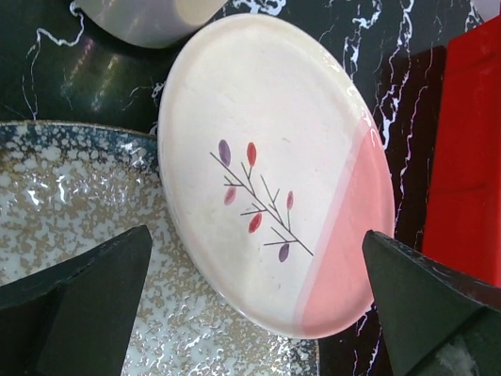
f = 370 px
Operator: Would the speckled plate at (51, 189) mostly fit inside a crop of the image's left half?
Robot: yes
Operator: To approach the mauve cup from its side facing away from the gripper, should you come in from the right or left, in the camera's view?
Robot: left
